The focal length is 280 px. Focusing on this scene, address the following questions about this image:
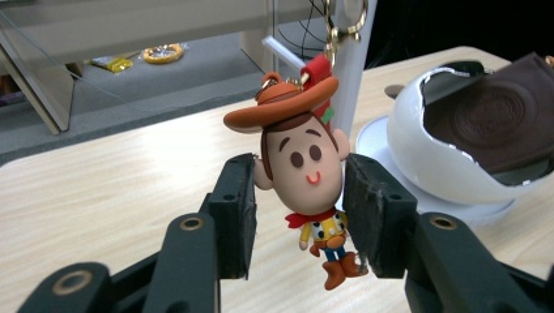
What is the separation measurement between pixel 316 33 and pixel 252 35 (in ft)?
1.37

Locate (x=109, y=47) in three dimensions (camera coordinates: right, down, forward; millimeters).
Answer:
(-671, -437, 1123)

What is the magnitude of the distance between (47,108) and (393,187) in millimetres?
1464

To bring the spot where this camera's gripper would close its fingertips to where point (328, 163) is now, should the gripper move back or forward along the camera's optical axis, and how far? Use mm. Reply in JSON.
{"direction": "back", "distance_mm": 18}

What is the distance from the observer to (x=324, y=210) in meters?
0.10

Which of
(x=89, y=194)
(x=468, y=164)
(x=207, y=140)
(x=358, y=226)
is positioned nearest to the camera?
(x=358, y=226)

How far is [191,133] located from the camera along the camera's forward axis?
1.183ft

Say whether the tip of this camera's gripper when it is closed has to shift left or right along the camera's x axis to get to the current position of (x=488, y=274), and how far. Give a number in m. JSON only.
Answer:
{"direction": "right", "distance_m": 0.030}

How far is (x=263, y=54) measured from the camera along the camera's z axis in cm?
165.7

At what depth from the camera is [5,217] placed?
0.27 m

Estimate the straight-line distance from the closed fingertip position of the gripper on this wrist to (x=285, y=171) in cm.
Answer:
2.0

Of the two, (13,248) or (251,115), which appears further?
(13,248)

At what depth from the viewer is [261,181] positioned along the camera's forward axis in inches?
4.08

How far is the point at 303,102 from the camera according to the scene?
0.297ft

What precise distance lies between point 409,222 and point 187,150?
0.30 meters

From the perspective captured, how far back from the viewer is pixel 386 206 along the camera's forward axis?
7.3cm

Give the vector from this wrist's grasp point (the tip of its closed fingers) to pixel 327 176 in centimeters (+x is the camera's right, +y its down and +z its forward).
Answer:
(0.7, -0.1, -1.9)

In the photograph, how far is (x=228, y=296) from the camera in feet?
0.72

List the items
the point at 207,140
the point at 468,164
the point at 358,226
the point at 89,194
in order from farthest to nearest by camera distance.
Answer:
the point at 207,140
the point at 89,194
the point at 468,164
the point at 358,226

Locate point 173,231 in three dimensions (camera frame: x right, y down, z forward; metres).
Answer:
(-0.024, 0.017, 0.065)

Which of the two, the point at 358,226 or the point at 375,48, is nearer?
the point at 358,226

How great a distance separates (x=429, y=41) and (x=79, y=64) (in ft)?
6.07

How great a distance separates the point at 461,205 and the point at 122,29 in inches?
50.07

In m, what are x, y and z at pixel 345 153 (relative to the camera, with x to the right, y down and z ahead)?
(0.026, -0.001, 0.107)

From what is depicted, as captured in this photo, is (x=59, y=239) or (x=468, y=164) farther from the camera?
(x=59, y=239)

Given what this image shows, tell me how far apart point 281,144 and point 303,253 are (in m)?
0.17

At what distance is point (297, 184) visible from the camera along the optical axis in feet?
0.31
